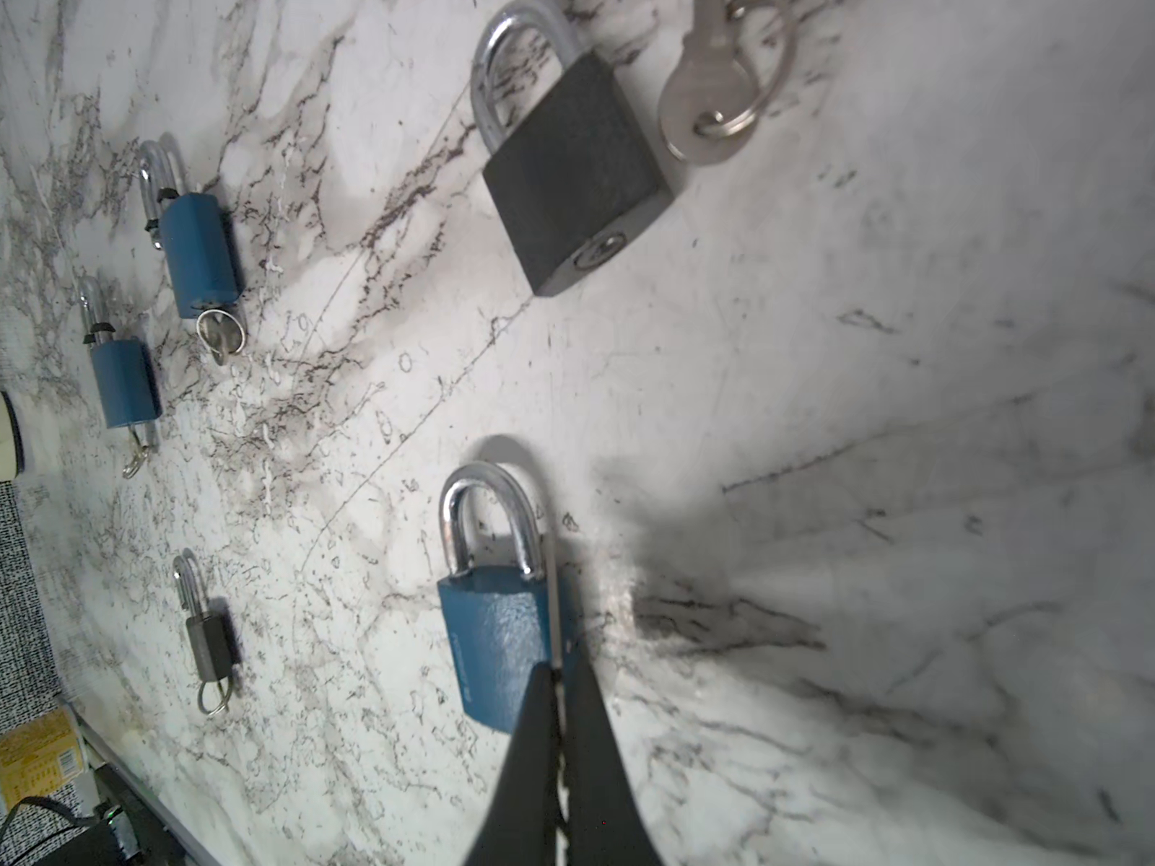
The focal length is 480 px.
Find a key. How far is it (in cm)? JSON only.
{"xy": [712, 85], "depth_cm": 8.2}
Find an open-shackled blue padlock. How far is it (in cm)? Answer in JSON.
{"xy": [182, 218], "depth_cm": 17.5}
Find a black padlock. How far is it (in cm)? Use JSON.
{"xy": [572, 172], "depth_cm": 8.9}
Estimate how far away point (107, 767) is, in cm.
46.3
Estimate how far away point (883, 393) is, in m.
0.077
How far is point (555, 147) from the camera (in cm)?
9.1
